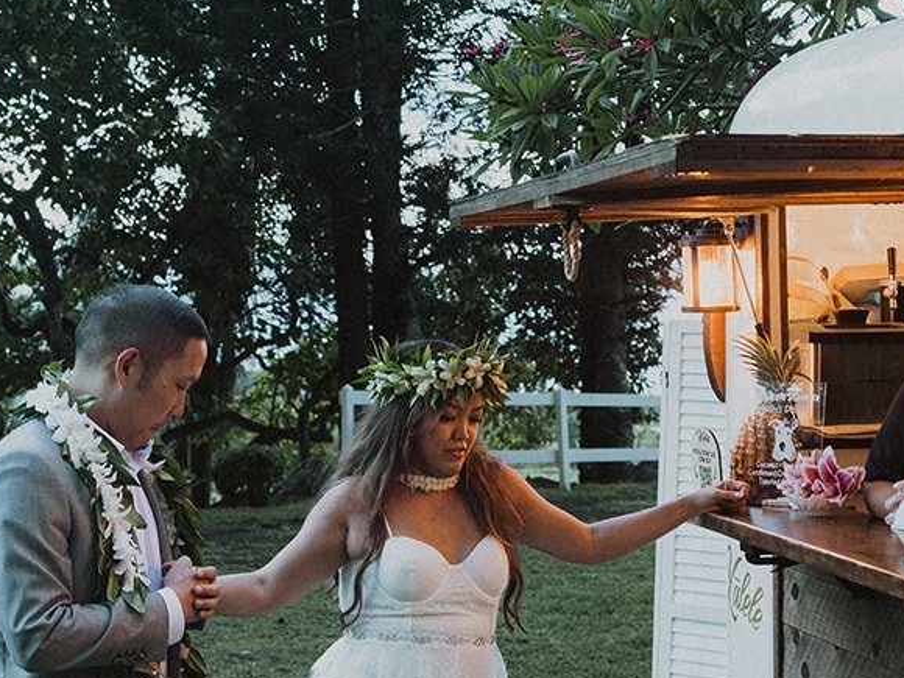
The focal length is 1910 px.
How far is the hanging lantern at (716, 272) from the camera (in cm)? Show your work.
Edges: (711, 221), (711, 313)
True size ≈ 26.6 cm
Size in the image = 313 − 221 = 92 px
Distance = focal length × true size / size in the image = 1910 × 26.6 / 92 = 552.2 cm
